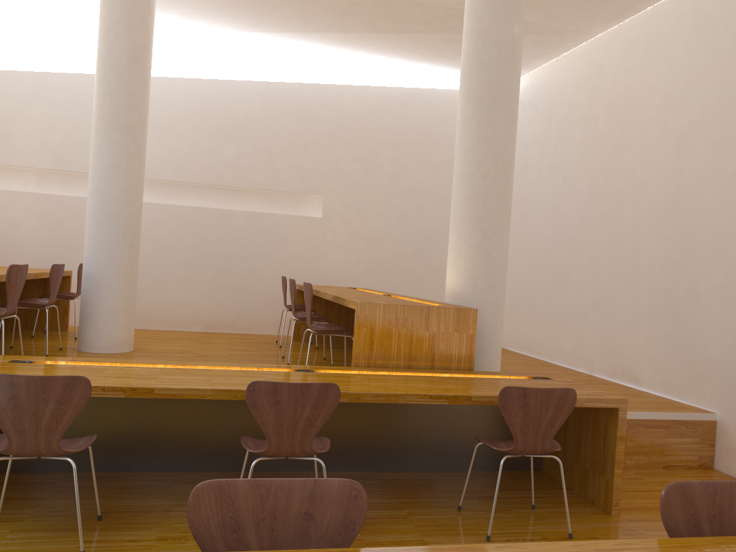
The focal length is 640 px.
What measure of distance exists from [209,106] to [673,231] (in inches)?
193

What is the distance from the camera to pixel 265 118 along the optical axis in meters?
7.20

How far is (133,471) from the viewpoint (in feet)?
11.3

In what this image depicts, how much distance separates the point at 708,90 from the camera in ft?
15.0

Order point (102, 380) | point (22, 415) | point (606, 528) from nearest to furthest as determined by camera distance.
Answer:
point (22, 415), point (102, 380), point (606, 528)

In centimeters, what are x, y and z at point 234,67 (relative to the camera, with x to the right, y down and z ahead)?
(-151, -236, 723)

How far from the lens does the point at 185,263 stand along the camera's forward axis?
23.1 feet

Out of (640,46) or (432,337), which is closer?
(432,337)

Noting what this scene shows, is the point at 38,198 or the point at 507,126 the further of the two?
the point at 38,198

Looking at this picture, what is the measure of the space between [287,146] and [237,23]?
4.59ft

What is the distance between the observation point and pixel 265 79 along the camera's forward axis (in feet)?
24.0

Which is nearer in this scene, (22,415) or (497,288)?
(22,415)

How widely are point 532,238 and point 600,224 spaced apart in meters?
1.30

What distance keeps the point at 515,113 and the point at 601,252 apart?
75.3 inches

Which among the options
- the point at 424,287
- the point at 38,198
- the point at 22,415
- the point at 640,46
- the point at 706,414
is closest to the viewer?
the point at 22,415

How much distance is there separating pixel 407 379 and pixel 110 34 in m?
3.73

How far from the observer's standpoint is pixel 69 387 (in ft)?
7.91

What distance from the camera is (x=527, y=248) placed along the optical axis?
714cm

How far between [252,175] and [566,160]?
339 cm

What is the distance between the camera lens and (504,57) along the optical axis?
437cm

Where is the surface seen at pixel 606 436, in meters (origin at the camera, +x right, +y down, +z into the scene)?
(1.26, 0.84, 3.35)

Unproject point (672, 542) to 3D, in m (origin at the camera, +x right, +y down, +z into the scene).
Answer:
(0.68, 0.60, 1.43)

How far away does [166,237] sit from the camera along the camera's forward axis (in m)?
6.99
